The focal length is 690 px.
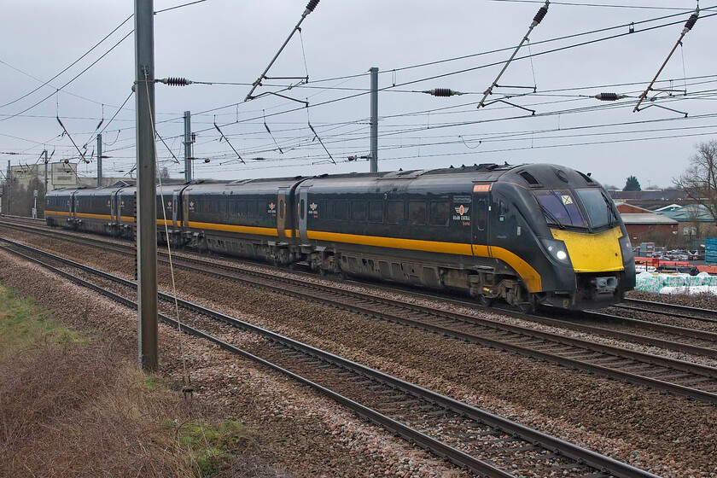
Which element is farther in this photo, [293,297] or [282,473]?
[293,297]

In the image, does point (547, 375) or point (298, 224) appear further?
point (298, 224)

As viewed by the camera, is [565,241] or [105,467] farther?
[565,241]

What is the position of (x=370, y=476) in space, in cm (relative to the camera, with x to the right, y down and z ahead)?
(11, 229, 671)

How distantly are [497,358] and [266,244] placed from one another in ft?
52.2

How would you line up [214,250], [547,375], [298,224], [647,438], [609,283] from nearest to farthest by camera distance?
1. [647,438]
2. [547,375]
3. [609,283]
4. [298,224]
5. [214,250]

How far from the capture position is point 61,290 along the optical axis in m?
19.6

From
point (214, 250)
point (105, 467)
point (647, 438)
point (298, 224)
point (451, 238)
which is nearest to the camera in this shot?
point (105, 467)

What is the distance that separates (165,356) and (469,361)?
5140 mm

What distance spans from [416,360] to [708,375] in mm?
4209

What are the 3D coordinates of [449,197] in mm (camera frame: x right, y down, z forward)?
(2111, -961, 16141)

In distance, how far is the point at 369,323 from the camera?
13.7m

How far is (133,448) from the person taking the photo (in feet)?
22.1

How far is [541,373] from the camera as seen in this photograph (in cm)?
988

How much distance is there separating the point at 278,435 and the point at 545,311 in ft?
28.6

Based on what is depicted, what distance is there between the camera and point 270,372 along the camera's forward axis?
35.2 feet

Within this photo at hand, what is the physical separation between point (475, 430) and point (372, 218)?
1149 centimetres

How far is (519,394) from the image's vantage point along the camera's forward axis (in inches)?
363

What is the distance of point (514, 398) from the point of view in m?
9.12

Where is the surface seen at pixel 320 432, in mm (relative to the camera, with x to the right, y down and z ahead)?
(-436, 2221, 7984)

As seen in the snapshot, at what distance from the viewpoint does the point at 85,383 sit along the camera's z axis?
9.19 m

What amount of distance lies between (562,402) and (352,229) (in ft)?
38.5

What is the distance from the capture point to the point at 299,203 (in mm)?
22938
